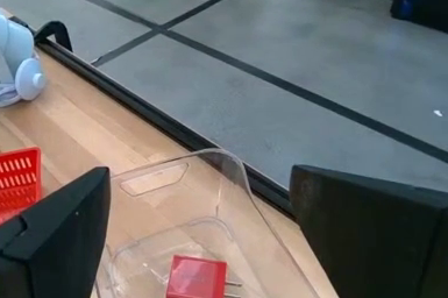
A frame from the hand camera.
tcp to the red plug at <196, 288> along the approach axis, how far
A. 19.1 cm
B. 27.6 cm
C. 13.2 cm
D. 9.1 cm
A.
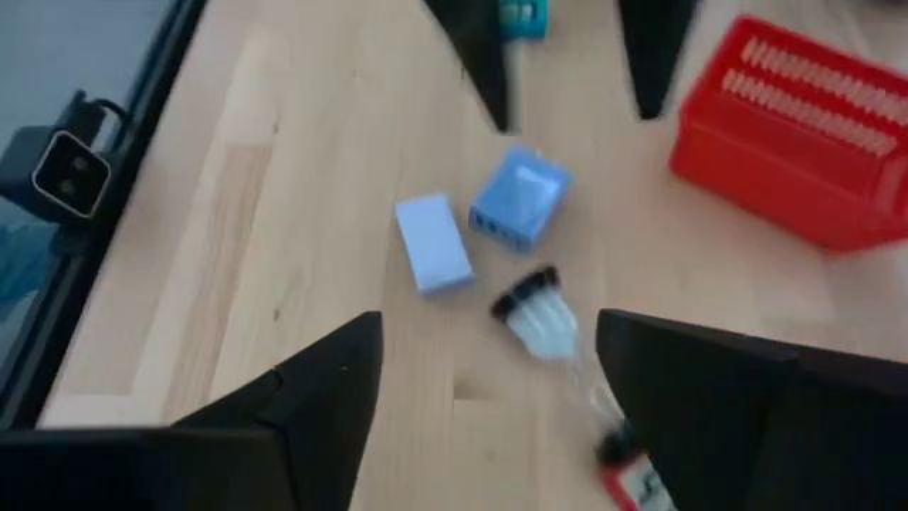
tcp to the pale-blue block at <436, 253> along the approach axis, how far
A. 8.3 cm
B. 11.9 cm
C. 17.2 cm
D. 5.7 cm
C.
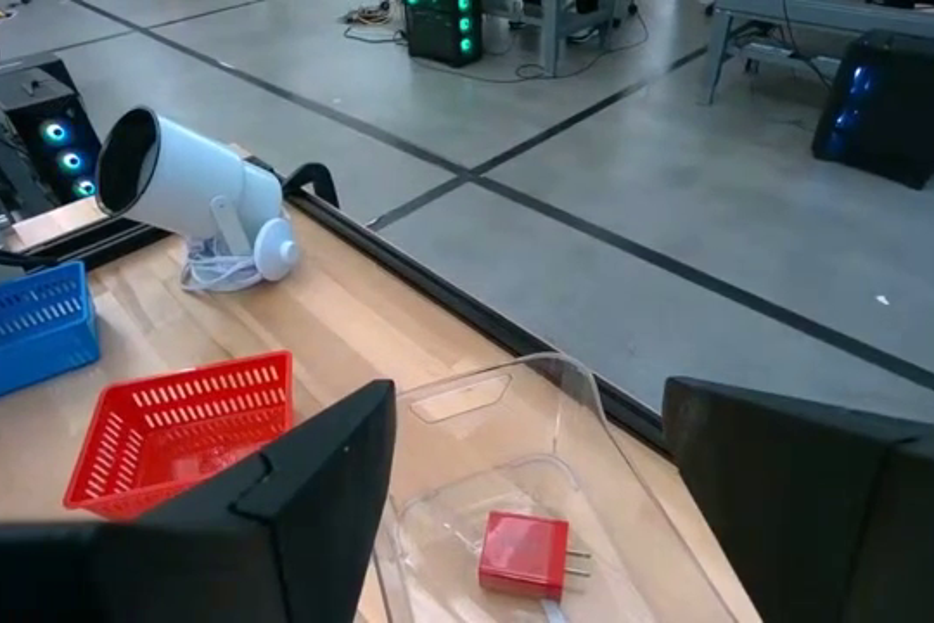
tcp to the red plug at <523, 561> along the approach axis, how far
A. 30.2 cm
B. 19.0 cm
B.
